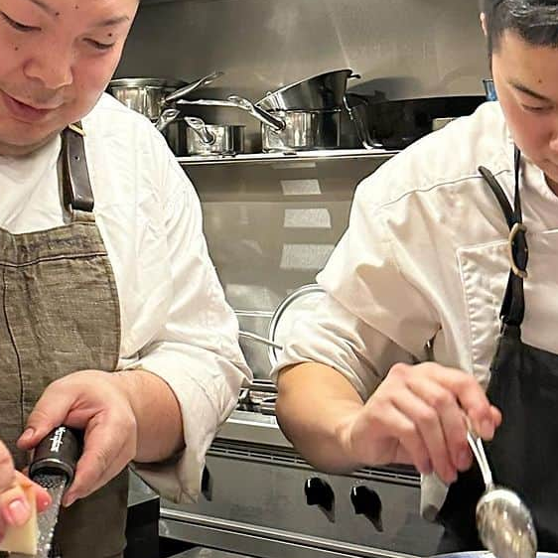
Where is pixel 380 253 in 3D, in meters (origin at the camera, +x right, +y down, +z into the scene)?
(0.16, -0.04, 1.90)

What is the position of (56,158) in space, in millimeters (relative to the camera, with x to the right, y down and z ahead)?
(-325, -175, 1762)

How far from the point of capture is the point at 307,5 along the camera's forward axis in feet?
13.8

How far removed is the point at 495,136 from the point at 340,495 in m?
1.65

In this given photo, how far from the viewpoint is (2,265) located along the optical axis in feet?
5.40

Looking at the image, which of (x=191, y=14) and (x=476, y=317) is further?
(x=191, y=14)

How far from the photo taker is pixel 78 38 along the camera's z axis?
60.1 inches

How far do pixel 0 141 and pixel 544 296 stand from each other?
826 millimetres

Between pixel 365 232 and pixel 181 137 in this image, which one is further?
pixel 181 137

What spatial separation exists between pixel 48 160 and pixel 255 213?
2.64 m

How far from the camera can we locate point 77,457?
59.2 inches

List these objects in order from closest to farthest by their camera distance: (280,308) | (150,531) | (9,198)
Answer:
1. (9,198)
2. (150,531)
3. (280,308)

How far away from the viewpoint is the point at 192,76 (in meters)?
4.47

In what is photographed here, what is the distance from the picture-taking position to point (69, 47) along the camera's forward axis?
1523 millimetres

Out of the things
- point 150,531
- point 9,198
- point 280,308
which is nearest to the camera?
point 9,198

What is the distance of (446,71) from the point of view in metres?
3.90

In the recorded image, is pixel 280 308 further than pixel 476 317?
Yes

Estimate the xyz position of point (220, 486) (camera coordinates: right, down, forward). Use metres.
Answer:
(-0.17, 0.60, 3.58)

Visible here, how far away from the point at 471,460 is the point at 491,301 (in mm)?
279

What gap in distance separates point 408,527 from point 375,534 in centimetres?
11

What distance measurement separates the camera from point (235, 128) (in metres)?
4.18

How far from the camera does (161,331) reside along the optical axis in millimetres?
1826

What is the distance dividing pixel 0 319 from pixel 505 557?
2.35 ft
